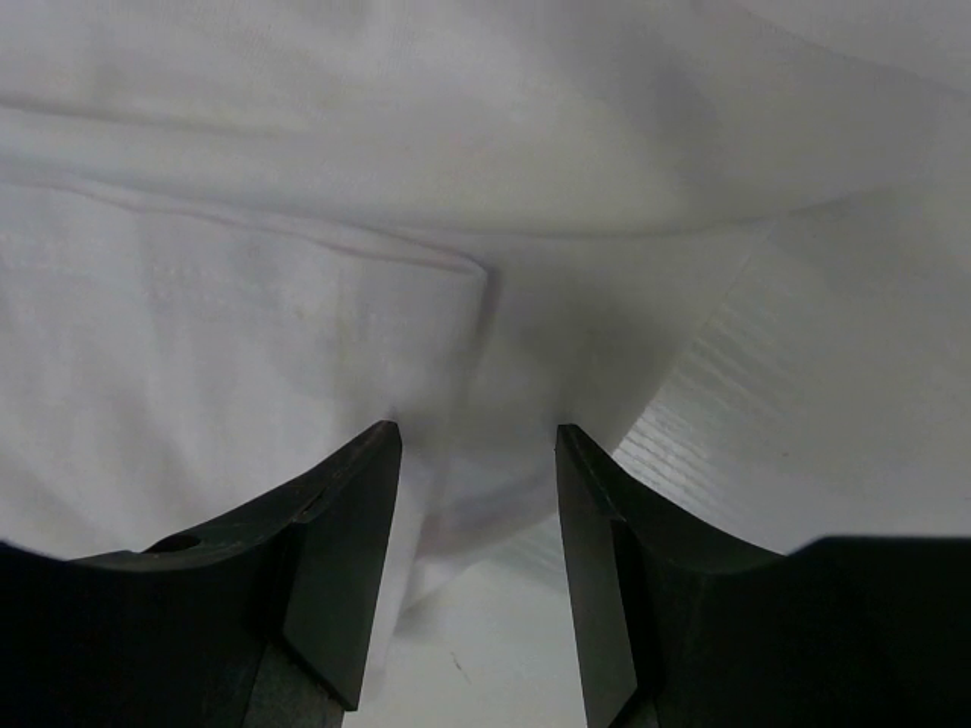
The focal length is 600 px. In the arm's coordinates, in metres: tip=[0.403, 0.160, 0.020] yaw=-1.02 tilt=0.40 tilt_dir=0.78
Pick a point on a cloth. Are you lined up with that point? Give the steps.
Cloth: at (298, 220)
Where the gripper would land: (478, 424)
Gap right in the picture ≈ -0.039 m
Gap up in the picture ≈ 0.052 m
Picture right, in the arm's axes = (cos(yaw), sin(yaw)) = (cos(-1.02), sin(-1.02)) = (0.523, -0.852)
Picture up, in the arm's axes = (-sin(yaw), cos(yaw)) = (0.852, 0.523)
Move = gap right × picture right + gap up × picture up = -0.039 × (0.523, -0.852) + 0.052 × (0.852, 0.523) = (0.024, 0.060) m
Target = tip + move = (0.403, 0.160) + (0.024, 0.060) = (0.427, 0.220) m
Distance to move = √(0.024² + 0.060²) = 0.065 m
Lined up (within 0.02 m)? 0.065 ≥ 0.02, so no
